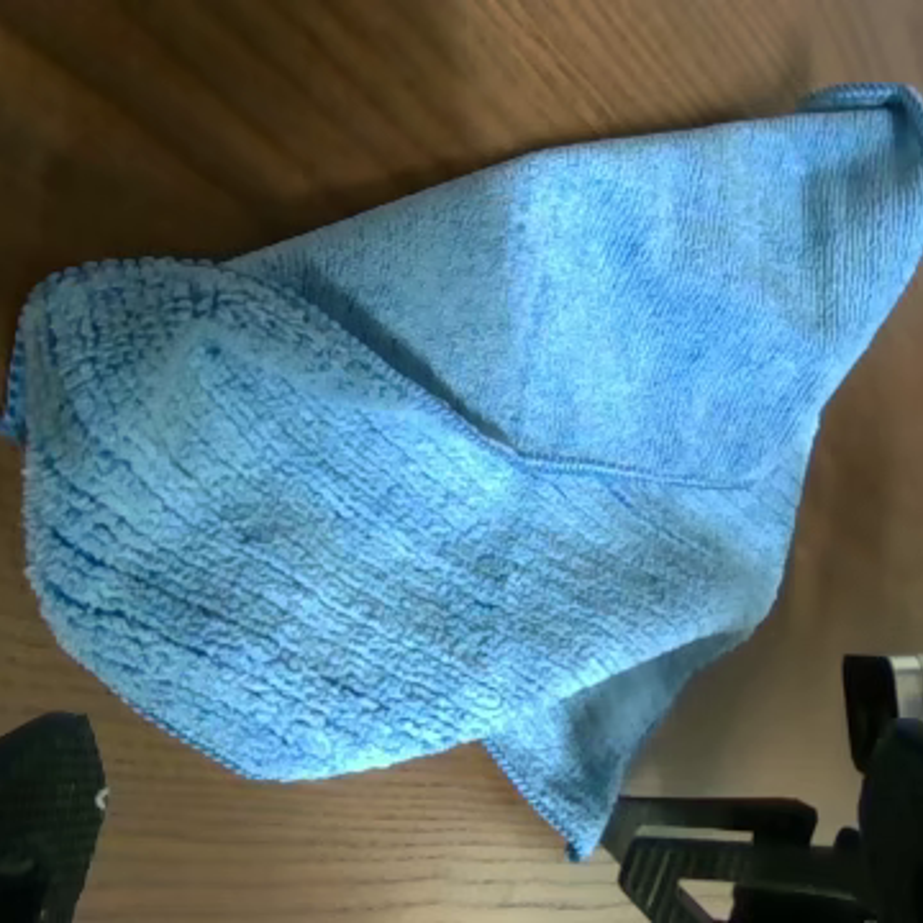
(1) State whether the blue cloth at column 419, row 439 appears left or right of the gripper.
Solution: left
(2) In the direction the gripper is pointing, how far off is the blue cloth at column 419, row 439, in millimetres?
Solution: 114
